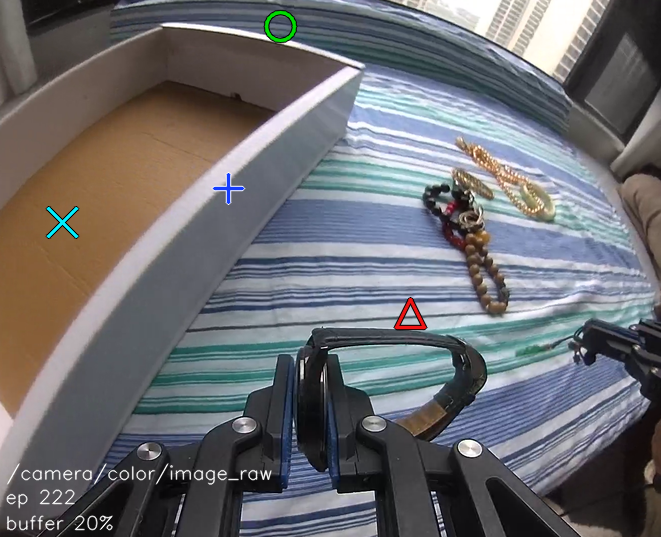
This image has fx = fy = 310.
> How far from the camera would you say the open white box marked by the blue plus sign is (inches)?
6.7 inches
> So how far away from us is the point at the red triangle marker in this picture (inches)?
10.5 inches
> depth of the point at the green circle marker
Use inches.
18.4 inches
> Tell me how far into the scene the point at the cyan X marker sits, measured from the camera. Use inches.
8.9 inches
